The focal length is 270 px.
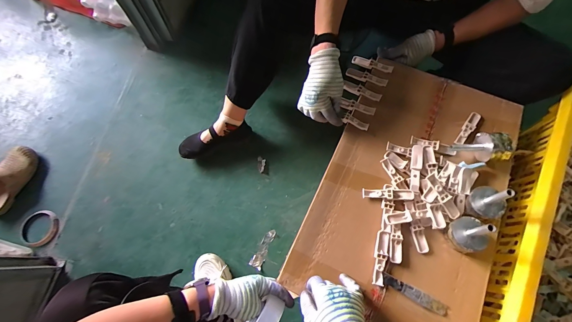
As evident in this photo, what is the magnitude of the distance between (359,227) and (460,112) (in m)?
0.371

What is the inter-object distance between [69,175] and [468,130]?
134.0 cm

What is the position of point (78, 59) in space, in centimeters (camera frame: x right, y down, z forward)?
(-92.8, -45.3, 119.5)

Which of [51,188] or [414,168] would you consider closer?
[414,168]

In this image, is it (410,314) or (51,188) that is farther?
(51,188)

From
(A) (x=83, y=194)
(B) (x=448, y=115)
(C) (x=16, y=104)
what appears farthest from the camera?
(C) (x=16, y=104)

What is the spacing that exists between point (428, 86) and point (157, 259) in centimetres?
94.2

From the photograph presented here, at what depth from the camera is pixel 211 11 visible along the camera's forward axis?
128.9cm

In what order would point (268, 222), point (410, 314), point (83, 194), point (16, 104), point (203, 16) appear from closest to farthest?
point (410, 314) < point (268, 222) < point (83, 194) < point (203, 16) < point (16, 104)

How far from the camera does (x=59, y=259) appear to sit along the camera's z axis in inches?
35.88

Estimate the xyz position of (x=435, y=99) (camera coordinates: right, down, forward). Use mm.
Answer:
(359, -146, 640)

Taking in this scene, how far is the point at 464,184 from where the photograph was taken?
0.532m

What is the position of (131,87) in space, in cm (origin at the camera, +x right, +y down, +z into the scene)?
(-63.5, -30.3, 109.7)

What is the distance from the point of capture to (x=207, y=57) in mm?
1411

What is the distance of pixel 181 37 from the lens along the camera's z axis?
1155 mm

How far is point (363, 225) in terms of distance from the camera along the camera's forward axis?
1.777ft

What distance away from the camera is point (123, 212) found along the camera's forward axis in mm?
960

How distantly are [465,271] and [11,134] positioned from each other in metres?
1.792

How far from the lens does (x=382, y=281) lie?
50.1 centimetres

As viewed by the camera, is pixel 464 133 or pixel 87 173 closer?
pixel 464 133

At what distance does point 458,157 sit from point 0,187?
5.138 feet

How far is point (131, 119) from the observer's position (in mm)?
1064

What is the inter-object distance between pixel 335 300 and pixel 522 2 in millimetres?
765
